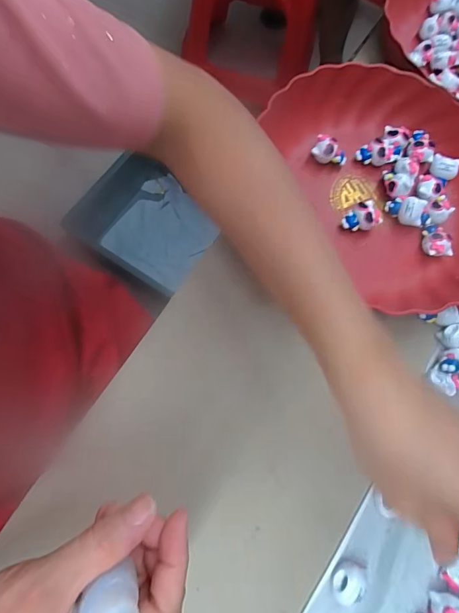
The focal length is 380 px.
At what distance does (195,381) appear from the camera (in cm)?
32.2

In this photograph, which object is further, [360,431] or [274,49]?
[274,49]

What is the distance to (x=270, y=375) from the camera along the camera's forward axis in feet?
1.050

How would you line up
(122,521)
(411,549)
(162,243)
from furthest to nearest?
(162,243), (411,549), (122,521)

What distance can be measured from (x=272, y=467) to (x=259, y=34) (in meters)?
1.449

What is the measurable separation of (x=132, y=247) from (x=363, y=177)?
0.804 m

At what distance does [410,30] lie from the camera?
0.431m

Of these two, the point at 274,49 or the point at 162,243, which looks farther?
the point at 274,49

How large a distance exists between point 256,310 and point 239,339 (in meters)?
0.028

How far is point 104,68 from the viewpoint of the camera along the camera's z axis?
0.640ft

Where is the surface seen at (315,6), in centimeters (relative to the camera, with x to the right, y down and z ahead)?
(25.1, -87.0, 105.8)

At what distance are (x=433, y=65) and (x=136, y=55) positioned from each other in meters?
0.373

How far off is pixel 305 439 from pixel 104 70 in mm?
281

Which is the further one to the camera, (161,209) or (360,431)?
(161,209)

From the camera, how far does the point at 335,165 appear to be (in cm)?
37.2

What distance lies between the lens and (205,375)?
32.3cm

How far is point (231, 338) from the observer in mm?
324

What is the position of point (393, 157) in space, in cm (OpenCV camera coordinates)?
(16.6, -14.9, 37.1)

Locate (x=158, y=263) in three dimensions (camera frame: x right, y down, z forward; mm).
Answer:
(-196, -120, 1072)

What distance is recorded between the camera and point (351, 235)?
1.166 feet

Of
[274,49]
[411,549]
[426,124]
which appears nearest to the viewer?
[411,549]

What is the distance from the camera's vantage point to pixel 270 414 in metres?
0.315

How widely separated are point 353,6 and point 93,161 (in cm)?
88.6
